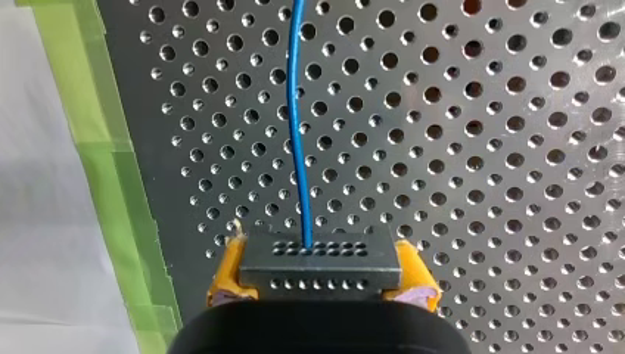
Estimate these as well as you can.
### distance from camera to the spot at pixel x=503, y=307 (centimetres)? Number only.
27.8

### is the dark connector @ x=320, y=260 nearer to camera compared to the spot at pixel x=39, y=25
True or false?
true

### Hey, which is nearer the camera, the spot at pixel x=345, y=313 or the spot at pixel x=609, y=148?
spot at pixel x=345, y=313

